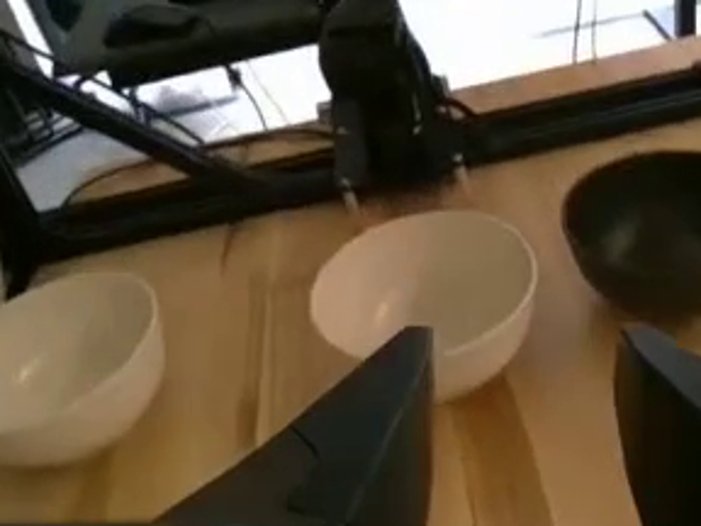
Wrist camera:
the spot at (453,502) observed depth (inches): 18.6
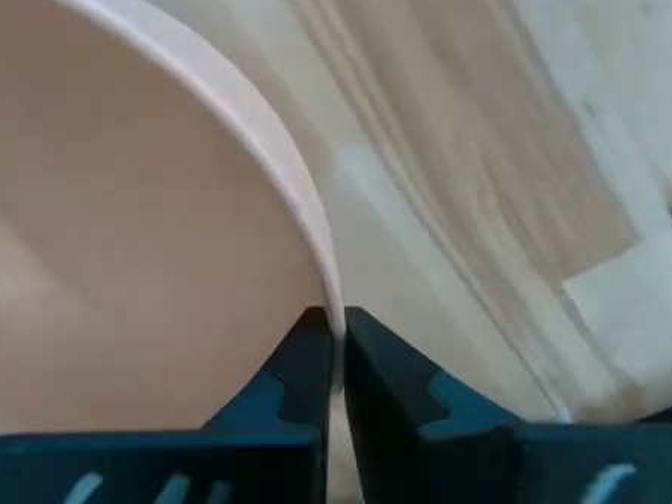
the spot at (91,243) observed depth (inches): 5.1
